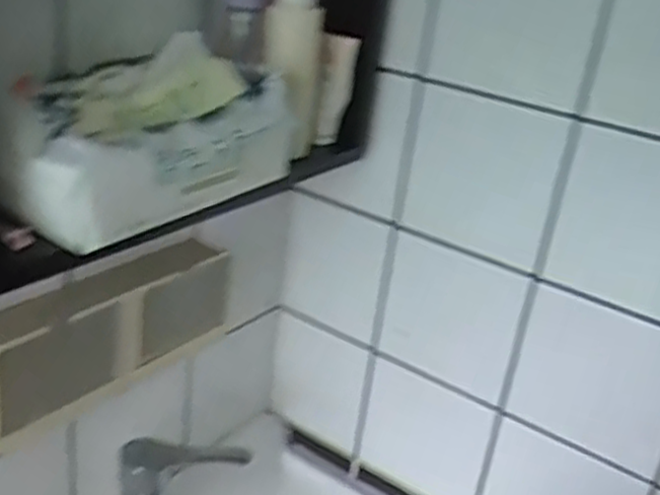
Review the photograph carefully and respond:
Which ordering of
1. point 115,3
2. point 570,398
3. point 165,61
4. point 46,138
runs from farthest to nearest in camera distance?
point 570,398
point 115,3
point 165,61
point 46,138

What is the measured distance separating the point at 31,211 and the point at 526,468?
21.53 inches

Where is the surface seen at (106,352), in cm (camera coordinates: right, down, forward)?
(-18.0, 8.5, 62.0)

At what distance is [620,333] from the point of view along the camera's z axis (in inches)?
26.44

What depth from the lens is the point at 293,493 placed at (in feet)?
2.94

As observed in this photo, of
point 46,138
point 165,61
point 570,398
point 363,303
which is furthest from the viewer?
point 363,303

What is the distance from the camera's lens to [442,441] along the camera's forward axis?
835mm

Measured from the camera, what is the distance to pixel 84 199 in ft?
1.54

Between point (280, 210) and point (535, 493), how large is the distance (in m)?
0.40

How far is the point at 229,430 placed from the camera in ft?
2.87

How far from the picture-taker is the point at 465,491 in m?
0.84

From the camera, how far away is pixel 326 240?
84.1 centimetres

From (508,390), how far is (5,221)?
1.609 ft

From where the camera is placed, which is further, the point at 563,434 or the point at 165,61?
the point at 563,434

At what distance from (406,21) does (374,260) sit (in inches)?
9.47

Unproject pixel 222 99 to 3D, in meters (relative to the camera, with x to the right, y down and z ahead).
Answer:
(-0.081, -0.112, 0.584)

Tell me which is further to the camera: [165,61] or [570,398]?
[570,398]

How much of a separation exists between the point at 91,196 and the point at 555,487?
54.3cm

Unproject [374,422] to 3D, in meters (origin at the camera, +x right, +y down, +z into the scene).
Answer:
(0.050, 0.197, 0.873)

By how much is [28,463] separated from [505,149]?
0.53 meters

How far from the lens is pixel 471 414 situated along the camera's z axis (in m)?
0.80

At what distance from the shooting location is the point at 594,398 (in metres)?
0.71
